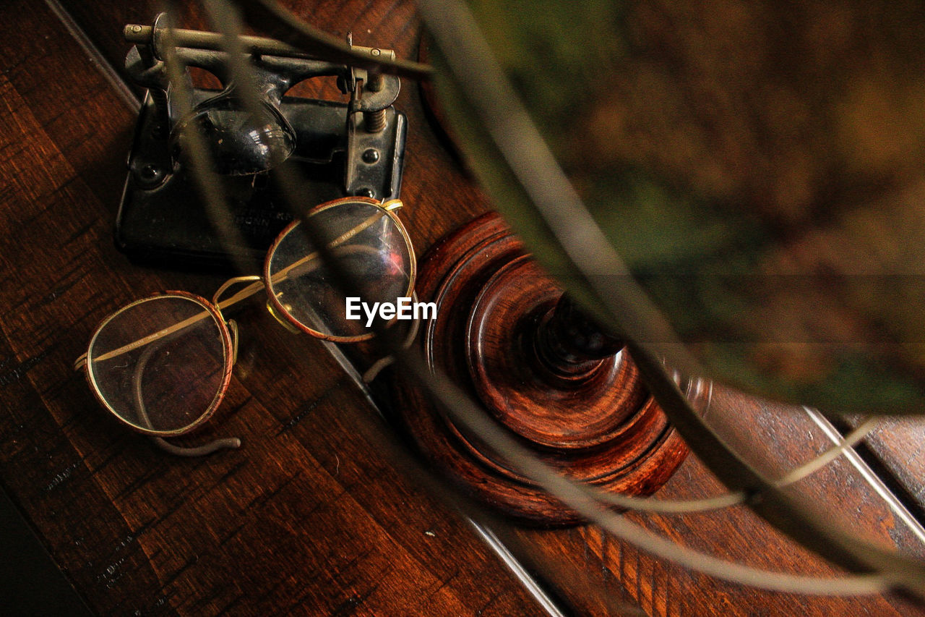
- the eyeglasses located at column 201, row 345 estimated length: 11.8 cm.
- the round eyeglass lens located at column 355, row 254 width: 4.5 cm.
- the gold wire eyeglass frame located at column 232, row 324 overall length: 12.0 cm.
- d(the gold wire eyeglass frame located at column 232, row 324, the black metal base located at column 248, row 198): 4.4 cm.
